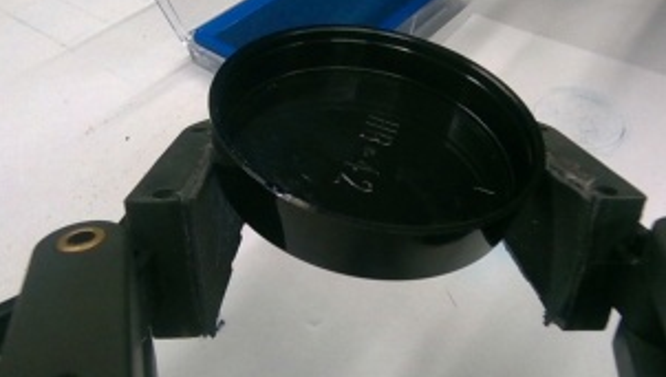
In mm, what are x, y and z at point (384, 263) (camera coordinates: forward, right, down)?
(69, 8, 11)

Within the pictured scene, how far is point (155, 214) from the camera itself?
70 millimetres

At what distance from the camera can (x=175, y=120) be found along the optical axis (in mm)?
233

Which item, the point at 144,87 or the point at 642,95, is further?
the point at 144,87

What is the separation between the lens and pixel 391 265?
0.227 ft

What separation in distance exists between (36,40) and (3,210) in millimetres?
137

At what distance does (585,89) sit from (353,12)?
0.406 ft

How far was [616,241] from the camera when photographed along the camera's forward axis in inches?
2.52

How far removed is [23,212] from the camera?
20.2 centimetres

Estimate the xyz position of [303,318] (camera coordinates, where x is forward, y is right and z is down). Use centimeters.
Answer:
(16.3, -1.0, 4.4)

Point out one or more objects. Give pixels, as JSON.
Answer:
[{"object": "lid", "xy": [373, 151]}]

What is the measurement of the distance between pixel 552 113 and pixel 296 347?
15.4cm

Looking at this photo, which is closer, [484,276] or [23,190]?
[484,276]

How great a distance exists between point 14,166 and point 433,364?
20.3 centimetres

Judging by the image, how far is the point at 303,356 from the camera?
6.07 inches

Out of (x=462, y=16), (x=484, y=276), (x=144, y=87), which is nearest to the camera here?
(x=484, y=276)

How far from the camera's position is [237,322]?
0.16m

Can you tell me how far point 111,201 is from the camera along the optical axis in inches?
7.98
